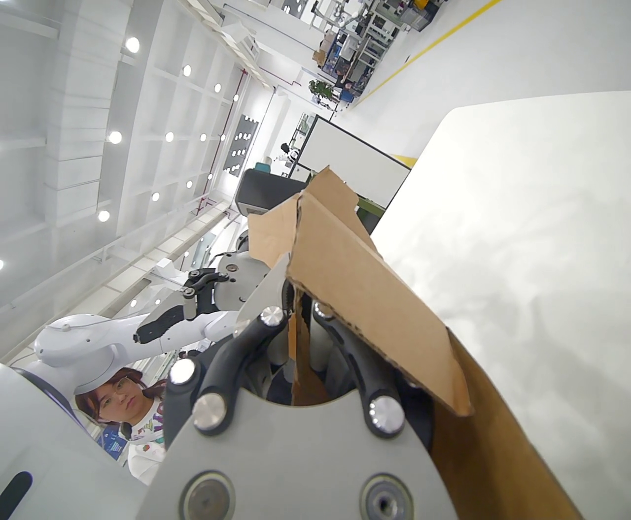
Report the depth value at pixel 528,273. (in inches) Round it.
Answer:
8 inches
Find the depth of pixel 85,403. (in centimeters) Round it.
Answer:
69 centimeters
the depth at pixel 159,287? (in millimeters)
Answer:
5028 millimeters
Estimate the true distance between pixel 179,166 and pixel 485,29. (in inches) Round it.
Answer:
230 inches
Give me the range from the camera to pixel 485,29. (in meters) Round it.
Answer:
1.53 meters
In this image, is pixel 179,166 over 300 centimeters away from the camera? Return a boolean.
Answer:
True
